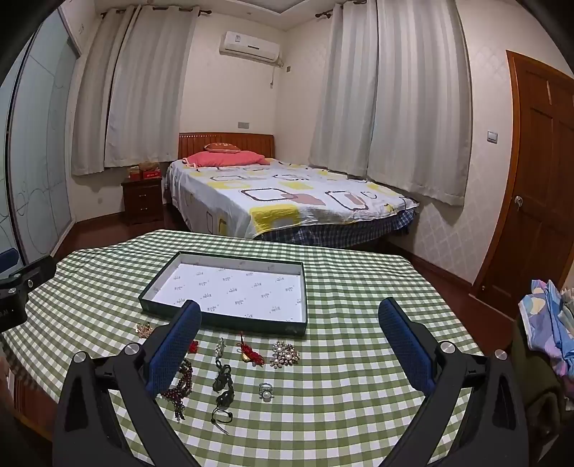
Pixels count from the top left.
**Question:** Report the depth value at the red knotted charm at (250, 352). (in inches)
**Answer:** That's 12.3in.

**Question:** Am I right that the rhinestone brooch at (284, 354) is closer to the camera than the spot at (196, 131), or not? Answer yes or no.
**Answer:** yes

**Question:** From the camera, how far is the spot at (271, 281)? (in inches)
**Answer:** The spot at (271, 281) sits about 20.4in away.

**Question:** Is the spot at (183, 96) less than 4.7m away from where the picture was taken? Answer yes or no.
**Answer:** yes

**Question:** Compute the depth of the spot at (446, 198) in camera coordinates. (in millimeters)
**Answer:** Looks like 1333mm.

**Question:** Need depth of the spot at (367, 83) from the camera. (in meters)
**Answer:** Maybe 1.566m.

